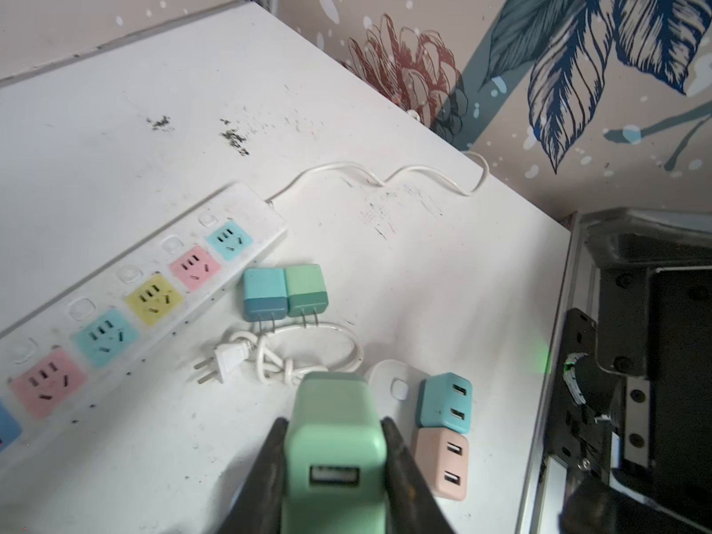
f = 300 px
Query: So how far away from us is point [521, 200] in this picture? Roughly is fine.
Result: 54 centimeters, roughly.
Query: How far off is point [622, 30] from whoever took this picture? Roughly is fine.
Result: It's 40 centimeters away.
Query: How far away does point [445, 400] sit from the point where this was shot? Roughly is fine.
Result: About 25 centimeters.
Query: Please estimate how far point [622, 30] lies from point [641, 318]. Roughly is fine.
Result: It's about 43 centimeters.
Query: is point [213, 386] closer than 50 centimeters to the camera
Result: yep
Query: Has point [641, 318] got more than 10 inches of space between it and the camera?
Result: nope
